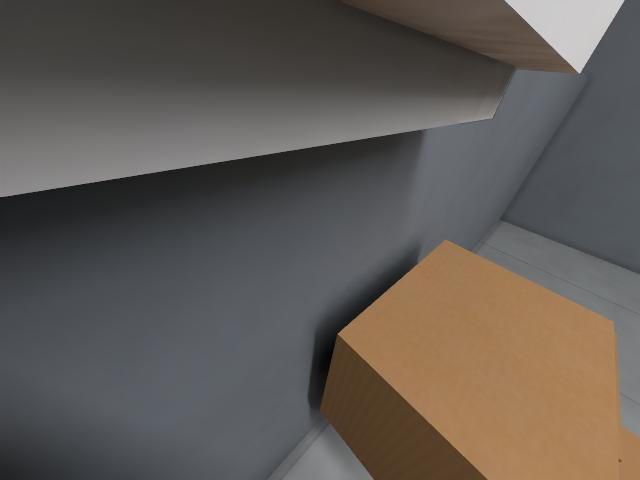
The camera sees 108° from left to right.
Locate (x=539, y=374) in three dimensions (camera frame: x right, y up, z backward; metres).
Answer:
(0.231, -0.142, -0.245)

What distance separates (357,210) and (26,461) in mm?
273

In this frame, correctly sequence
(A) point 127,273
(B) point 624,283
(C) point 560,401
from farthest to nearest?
(B) point 624,283 > (C) point 560,401 > (A) point 127,273

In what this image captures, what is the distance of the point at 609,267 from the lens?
1419 mm

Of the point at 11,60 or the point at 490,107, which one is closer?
the point at 11,60

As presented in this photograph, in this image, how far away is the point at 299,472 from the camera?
0.584 meters

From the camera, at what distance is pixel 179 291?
14.0 centimetres

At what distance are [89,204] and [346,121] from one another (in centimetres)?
10.4

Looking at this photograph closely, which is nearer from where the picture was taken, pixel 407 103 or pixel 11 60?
pixel 11 60

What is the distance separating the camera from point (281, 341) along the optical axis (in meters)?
0.264

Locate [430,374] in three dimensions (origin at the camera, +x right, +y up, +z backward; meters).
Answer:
(0.112, -0.136, -0.235)

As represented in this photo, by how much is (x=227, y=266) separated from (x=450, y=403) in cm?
23.4

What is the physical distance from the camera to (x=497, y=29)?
6.0 cm

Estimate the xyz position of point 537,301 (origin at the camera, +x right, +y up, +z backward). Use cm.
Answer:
(30.8, -8.7, -33.0)

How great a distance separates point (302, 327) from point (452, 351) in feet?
0.561

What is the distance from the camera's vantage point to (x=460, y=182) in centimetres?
46.7

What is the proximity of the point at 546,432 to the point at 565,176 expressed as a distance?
1.936 m

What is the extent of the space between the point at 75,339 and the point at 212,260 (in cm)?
7.0

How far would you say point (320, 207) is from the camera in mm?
195

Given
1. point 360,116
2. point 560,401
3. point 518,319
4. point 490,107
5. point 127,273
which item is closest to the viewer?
point 360,116

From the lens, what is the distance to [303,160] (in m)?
0.157

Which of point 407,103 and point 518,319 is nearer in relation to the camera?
point 407,103

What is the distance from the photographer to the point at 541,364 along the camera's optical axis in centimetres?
25.4
